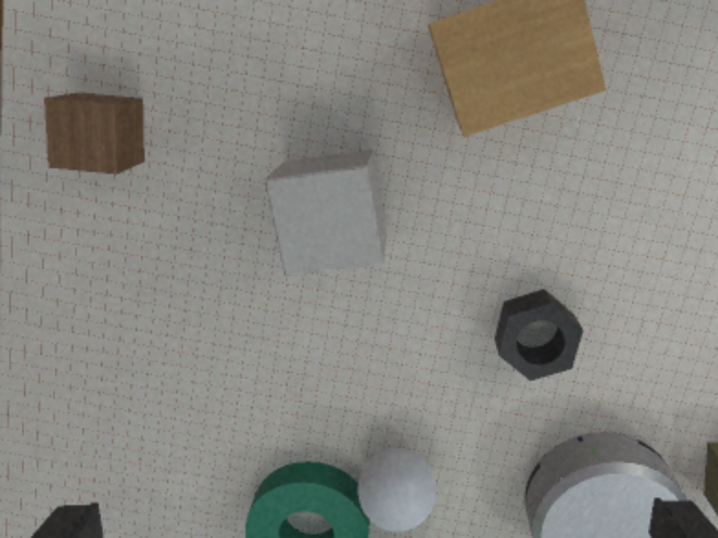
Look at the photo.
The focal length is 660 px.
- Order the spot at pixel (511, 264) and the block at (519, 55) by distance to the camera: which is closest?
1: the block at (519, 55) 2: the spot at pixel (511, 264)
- 1
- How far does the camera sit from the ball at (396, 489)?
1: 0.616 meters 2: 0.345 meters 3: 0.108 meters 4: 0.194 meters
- 2
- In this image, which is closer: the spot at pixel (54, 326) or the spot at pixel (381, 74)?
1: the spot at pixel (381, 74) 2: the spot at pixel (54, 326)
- 1
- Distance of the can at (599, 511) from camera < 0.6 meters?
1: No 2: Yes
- 2
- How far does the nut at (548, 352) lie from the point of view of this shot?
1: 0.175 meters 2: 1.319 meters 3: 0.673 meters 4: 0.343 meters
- 4
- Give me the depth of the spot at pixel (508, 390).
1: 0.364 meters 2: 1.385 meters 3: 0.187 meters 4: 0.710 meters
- 1
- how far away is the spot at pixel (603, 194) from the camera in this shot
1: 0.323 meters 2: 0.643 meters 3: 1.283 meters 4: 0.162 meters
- 1
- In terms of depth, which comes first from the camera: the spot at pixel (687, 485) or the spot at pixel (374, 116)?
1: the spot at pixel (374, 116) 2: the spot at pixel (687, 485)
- 1
